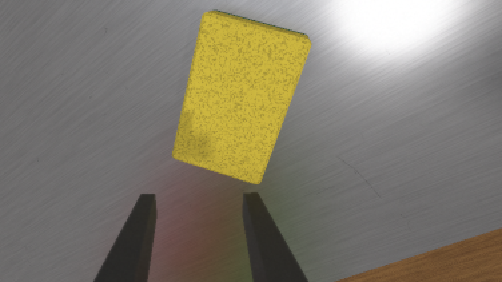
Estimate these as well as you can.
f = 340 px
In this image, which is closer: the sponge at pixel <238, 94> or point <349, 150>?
sponge at pixel <238, 94>
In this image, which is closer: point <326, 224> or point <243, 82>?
point <243, 82>
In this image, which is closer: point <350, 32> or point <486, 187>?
point <350, 32>
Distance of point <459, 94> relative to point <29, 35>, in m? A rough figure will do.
0.30
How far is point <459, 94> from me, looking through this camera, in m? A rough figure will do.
0.24
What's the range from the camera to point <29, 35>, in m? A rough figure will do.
0.24
